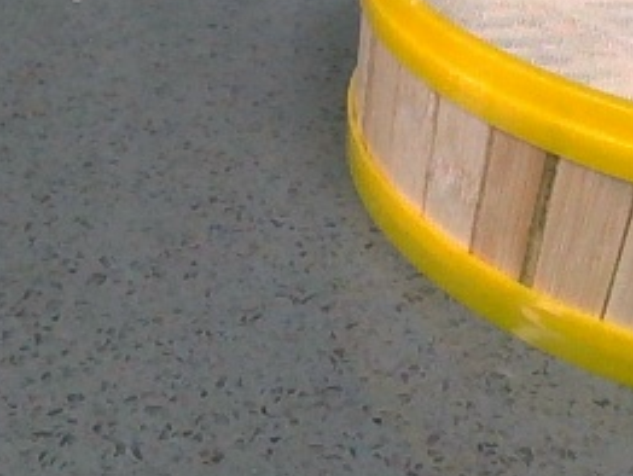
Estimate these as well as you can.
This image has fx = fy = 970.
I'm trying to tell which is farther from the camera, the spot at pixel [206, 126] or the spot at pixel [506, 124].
spot at pixel [206, 126]
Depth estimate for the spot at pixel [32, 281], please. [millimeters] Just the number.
243
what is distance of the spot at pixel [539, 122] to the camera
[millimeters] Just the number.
207
